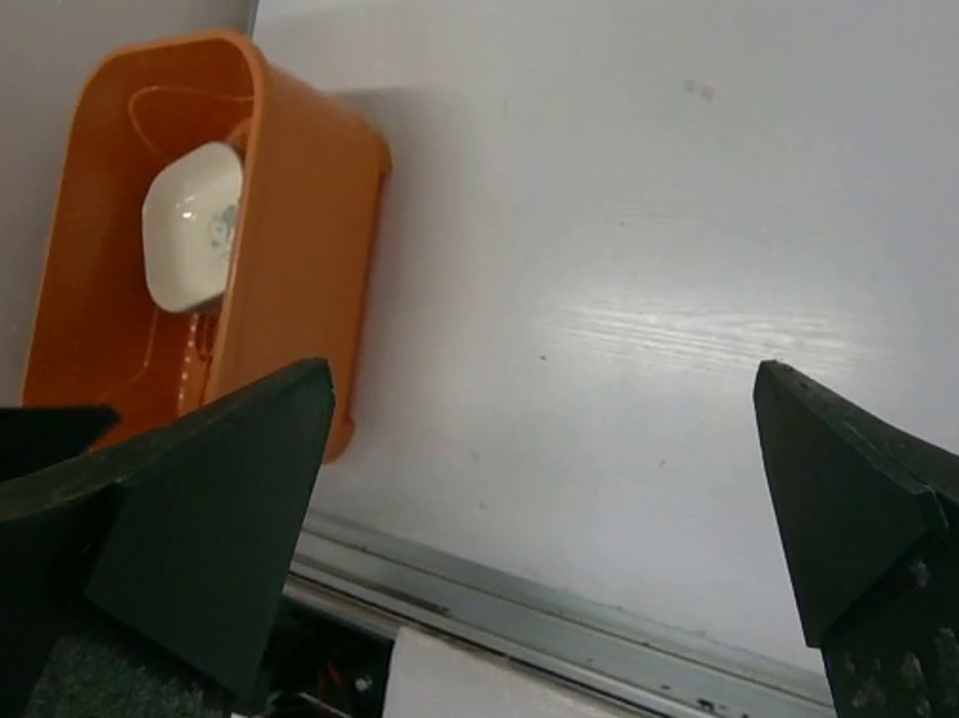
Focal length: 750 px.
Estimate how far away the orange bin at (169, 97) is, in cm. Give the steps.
Actual size: about 29.4 cm
Opposite edges: (54, 221), (368, 266)
Size in pixels = sqrt((368 - 54)^2 + (266 - 221)^2) = 317 px
Depth = focal length * actual size / size in pixels = 750 * 29.4 / 317 = 69.6 cm
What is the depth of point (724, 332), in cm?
52.3
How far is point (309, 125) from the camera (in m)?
0.588
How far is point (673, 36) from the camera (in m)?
0.577
